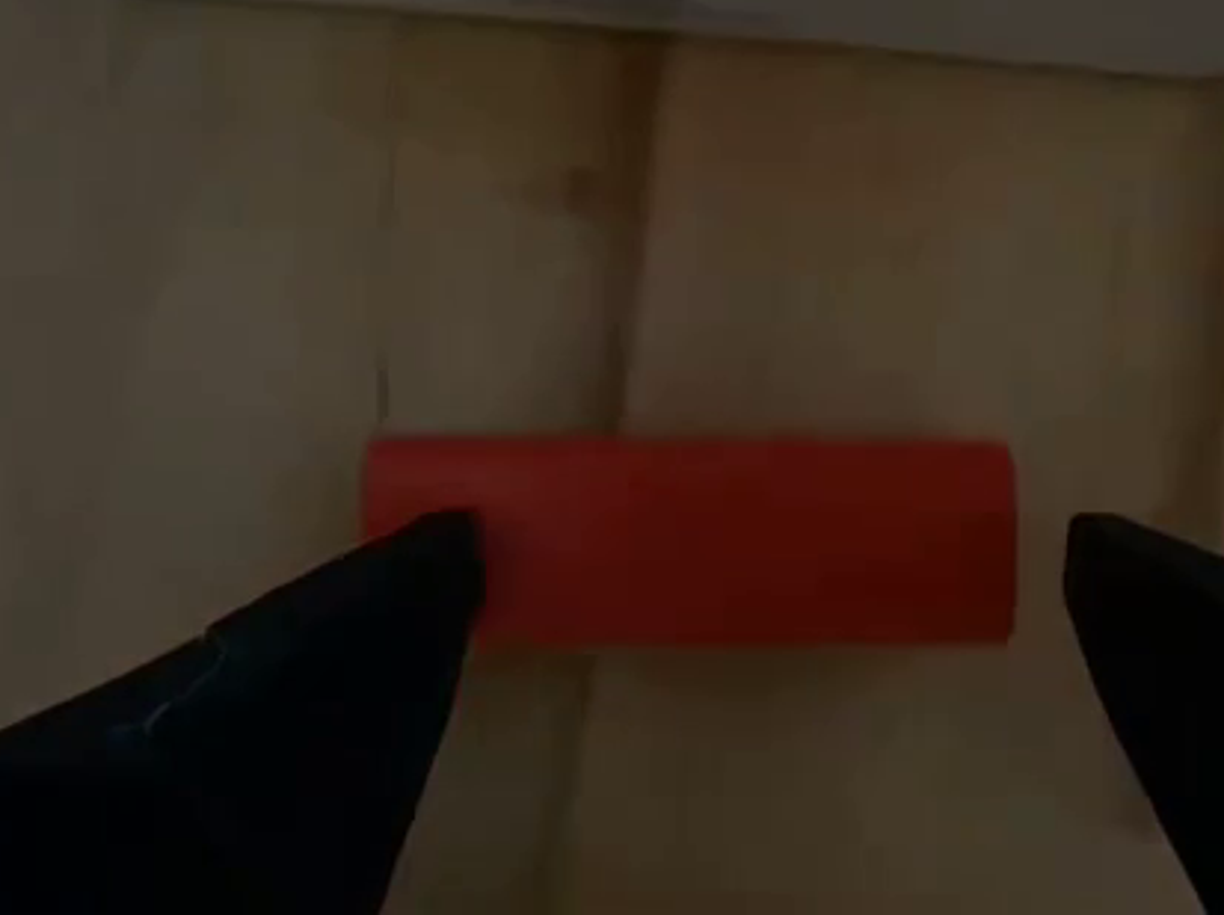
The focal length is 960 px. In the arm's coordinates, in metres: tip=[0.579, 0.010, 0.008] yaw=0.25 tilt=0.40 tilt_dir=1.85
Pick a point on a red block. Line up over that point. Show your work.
Red block: at (694, 543)
Spot straight below the gripper: (778, 549)
Gap right in the picture ≈ -0.009 m
Gap up in the picture ≈ 0.001 m
Picture right, in the arm's axes = (cos(yaw), sin(yaw)) = (cos(0.25), sin(0.25)) = (0.969, 0.247)
Picture up, in the arm's axes = (-sin(yaw), cos(yaw)) = (-0.247, 0.969)
Move = gap right · picture right + gap up · picture up = -0.009 · (0.969, 0.247) + 0.001 · (-0.247, 0.969) = (-0.009, -0.001) m
New position = tip + move = (0.579, 0.010) + (-0.009, -0.001) = (0.570, 0.009) m
Length of the move = √((-0.009)² + (-0.001)²) = 0.009 m
Lined up to begin with (within 0.02 m)? 0.009 < 0.02, so yes
